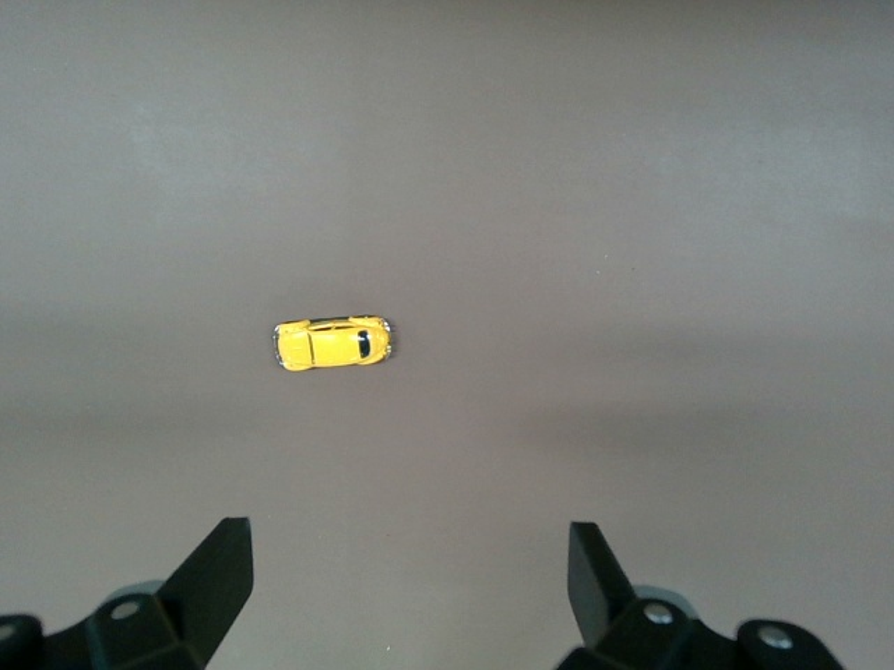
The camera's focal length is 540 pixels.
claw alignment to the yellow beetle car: left 8.2cm and up 1.7cm
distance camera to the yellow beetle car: 49.6cm
